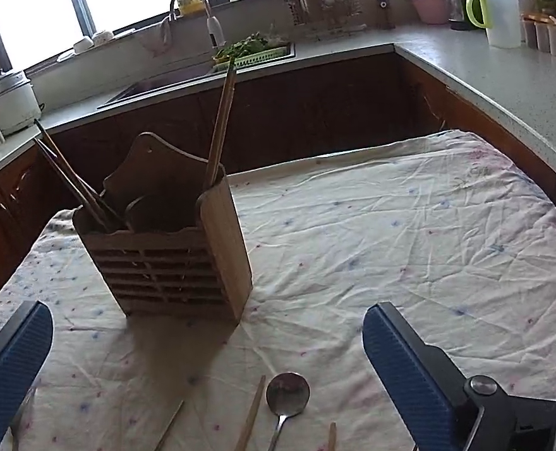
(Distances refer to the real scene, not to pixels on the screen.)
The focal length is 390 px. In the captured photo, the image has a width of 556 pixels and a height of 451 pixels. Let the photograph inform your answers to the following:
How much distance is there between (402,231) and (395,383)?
36.5 cm

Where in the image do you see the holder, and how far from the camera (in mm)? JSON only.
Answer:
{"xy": [170, 259], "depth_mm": 344}

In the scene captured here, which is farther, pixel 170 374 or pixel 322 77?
pixel 322 77

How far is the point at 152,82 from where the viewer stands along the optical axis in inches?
66.69

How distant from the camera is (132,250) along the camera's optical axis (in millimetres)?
354

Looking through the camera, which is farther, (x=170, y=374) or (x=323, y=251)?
(x=323, y=251)

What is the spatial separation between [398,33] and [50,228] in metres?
1.315

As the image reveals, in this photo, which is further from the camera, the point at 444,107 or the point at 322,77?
the point at 322,77

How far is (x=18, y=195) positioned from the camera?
4.042 feet

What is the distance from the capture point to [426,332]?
31.9 cm

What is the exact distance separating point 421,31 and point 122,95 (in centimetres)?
129.4

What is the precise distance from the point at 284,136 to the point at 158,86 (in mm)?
719

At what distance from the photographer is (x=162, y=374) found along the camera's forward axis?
0.335m

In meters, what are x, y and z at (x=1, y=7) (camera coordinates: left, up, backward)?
(1.675, 1.367, -1.684)

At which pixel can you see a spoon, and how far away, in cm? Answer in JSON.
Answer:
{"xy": [282, 417], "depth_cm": 27.9}

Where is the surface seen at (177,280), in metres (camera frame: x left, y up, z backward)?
(0.095, -0.054, -0.362)

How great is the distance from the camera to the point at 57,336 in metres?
0.393

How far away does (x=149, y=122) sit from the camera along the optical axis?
4.444 feet

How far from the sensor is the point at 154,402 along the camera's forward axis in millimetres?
308

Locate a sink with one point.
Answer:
(158, 86)
